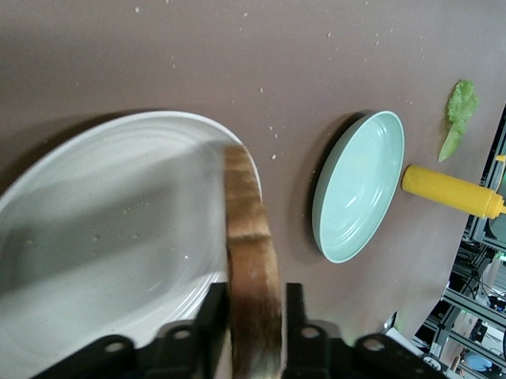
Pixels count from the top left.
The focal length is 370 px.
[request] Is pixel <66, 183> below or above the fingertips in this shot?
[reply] above
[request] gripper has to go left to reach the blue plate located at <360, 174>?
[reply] no
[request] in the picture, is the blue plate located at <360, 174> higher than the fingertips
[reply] yes
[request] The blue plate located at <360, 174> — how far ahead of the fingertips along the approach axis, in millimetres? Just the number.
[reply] 332
